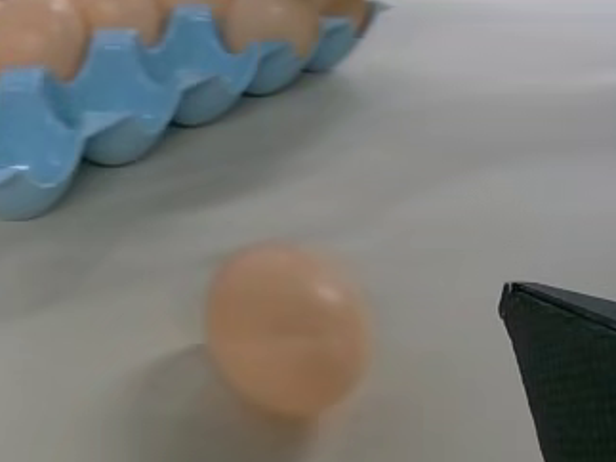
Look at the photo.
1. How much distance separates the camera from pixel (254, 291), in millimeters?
170 mm
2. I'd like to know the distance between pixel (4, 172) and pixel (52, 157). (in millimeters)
29 mm
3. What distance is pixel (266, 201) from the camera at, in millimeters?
267 mm
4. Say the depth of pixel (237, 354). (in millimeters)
168 mm
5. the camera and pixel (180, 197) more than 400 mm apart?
Nope
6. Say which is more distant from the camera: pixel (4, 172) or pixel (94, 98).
Pixel (94, 98)
